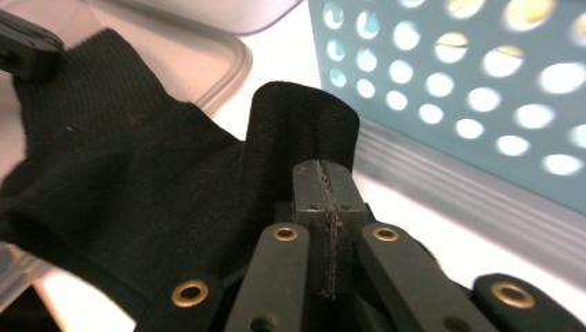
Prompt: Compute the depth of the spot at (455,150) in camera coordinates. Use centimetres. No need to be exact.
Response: roughly 13 centimetres

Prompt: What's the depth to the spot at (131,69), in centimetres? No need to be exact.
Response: roughly 18 centimetres

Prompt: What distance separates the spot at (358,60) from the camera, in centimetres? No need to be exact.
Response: roughly 12 centimetres

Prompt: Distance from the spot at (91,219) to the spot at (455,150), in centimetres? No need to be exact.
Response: roughly 15 centimetres

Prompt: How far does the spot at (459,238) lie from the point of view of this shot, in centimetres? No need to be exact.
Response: roughly 11 centimetres

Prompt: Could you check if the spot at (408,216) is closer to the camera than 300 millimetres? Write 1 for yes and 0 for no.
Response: 1

